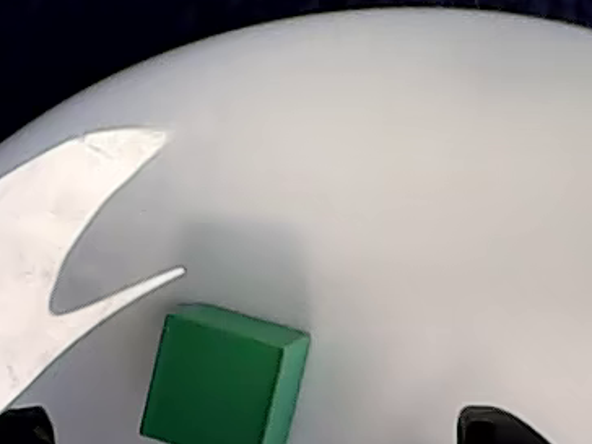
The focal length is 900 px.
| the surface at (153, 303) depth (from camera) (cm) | 16 |
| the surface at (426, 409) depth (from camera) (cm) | 15 |
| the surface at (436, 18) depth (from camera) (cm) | 13 |
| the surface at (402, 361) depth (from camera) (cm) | 15 |
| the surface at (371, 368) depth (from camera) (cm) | 15 |
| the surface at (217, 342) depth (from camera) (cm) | 14 |
